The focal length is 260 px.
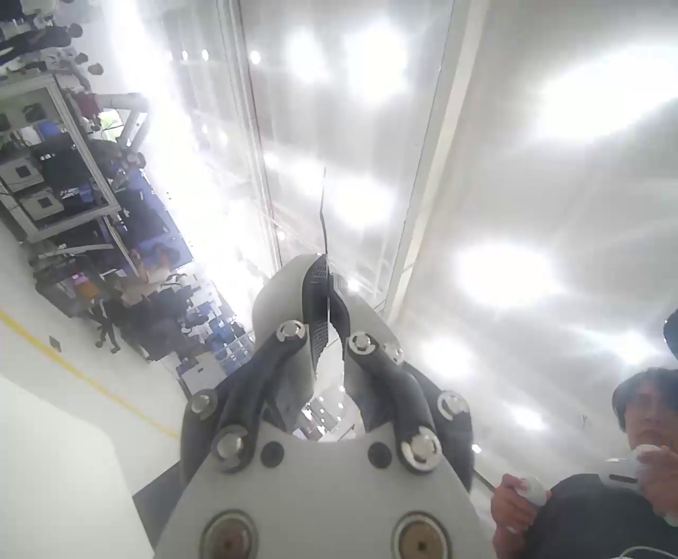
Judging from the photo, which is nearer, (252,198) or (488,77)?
(488,77)

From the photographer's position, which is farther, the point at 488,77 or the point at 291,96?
the point at 291,96

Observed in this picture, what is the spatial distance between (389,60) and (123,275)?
4.289m

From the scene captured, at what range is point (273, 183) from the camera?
5765mm

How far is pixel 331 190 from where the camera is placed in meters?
5.039

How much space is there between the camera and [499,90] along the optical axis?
2.950 m

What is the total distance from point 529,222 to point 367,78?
10.096ft

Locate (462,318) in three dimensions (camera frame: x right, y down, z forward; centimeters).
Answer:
(255.9, 76.6, 484.9)

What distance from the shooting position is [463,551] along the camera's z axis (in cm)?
4.5

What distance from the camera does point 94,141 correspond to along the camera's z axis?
7.554ft

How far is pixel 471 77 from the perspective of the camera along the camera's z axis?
10.219 feet

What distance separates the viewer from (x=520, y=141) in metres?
3.021

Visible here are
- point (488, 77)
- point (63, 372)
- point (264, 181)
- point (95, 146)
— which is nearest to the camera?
point (63, 372)

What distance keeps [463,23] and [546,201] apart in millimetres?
2373

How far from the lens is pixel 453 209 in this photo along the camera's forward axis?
13.217ft

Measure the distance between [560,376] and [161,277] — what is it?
238.72 inches

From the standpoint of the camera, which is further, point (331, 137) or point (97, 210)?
point (331, 137)

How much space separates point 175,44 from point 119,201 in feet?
12.745

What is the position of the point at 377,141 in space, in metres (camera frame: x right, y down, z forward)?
(0.760, -2.200, 3.991)

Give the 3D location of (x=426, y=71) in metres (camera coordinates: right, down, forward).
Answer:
(1.264, -2.713, 3.165)

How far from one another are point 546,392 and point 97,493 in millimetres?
5832

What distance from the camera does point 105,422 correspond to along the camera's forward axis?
6.245 feet

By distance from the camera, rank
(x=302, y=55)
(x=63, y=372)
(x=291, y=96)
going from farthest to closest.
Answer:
1. (x=291, y=96)
2. (x=302, y=55)
3. (x=63, y=372)
